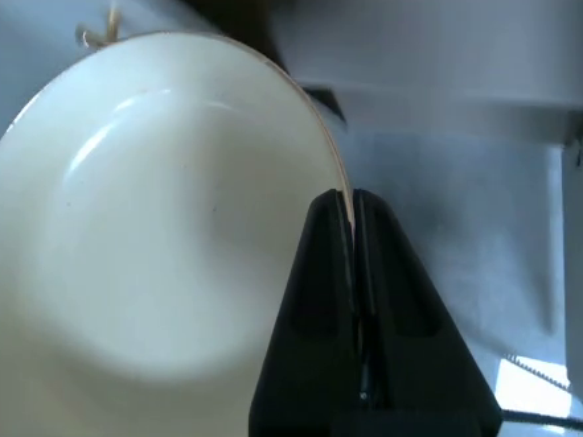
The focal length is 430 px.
how far away is the point at [91, 240] from the camera in this shot
Measure in centimeters. 17.9 cm
Could you figure out which of the point at [234, 94] and the point at [520, 207] is farther away? the point at [520, 207]
i need the depth for the point at [253, 239]
Measure in centimeters. 16.4 cm
Please determine how far apart the point at [228, 427] and the point at [516, 71] are. Measure in centimeters. 48.5 cm
what depth is the point at [245, 196] at
Measure in centimeters. 16.5 cm
What is the Euclidean distance between the point at [253, 239] and the point at [245, 196] (centimeters)? 1.7 cm
